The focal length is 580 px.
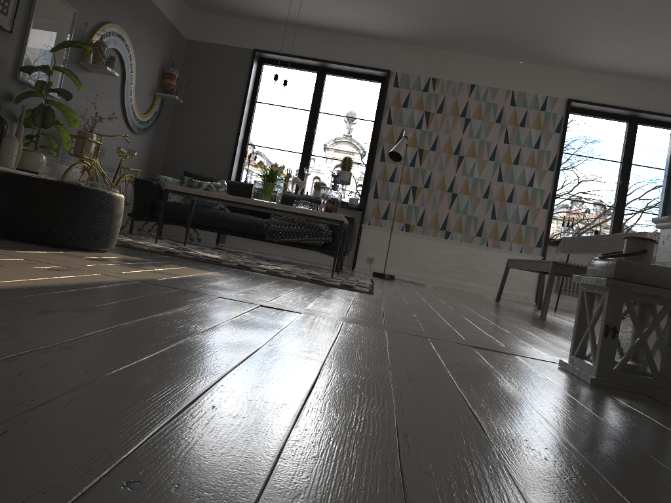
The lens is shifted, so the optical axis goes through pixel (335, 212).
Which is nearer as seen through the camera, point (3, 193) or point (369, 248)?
point (3, 193)

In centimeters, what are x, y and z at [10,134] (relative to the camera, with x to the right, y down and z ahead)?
(-236, -56, 421)

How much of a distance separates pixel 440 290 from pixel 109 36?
4.11 metres

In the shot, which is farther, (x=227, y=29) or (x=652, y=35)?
(x=227, y=29)

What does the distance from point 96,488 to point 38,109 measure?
4.56m

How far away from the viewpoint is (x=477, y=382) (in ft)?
4.73

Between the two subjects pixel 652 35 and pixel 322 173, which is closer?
pixel 652 35

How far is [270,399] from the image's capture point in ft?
3.17

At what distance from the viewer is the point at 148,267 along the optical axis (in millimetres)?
2819

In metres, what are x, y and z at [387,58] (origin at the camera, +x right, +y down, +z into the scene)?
(0.68, -2.00, 7.55)

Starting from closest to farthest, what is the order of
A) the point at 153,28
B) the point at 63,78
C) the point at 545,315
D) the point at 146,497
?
the point at 146,497 < the point at 545,315 < the point at 63,78 < the point at 153,28

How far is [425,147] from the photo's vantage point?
7.43 m

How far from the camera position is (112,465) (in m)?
0.61

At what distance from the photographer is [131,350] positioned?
3.70 feet

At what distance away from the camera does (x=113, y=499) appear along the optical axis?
547mm

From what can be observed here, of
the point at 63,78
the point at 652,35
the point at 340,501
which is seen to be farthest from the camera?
the point at 652,35

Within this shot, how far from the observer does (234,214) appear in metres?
5.93

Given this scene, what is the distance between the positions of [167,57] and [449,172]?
12.6 feet

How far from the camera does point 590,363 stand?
1.84 m

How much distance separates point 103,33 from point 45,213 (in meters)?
3.30

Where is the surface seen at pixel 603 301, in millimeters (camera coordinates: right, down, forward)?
(835, 279, 1805)

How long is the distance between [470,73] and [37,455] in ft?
24.4

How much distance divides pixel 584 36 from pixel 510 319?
397 cm
